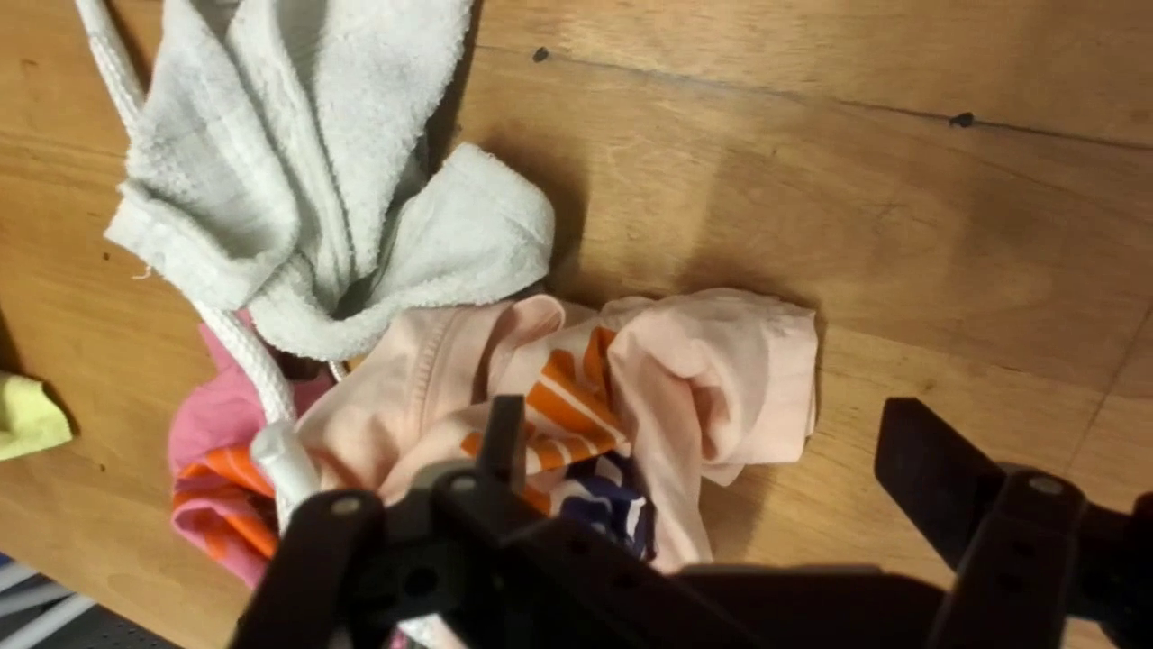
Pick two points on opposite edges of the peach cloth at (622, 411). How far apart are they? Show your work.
Actual span ≈ 16.4 cm
Endpoints: (372, 351), (799, 454)
Span in the image = √((799 − 372)² + (454 − 351)²) = 439 px
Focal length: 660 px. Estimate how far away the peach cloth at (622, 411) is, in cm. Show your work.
Distance from the camera = focal length × actual span ÷ span in the image = 660 × 16.4 ÷ 439 = 24.7 cm
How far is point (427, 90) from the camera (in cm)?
25.1
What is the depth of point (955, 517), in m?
0.13
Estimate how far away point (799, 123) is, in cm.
22.4
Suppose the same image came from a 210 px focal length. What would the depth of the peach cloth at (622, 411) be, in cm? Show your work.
Distance from the camera = focal length × actual span ÷ span in the image = 210 × 16.4 ÷ 439 = 7.8 cm
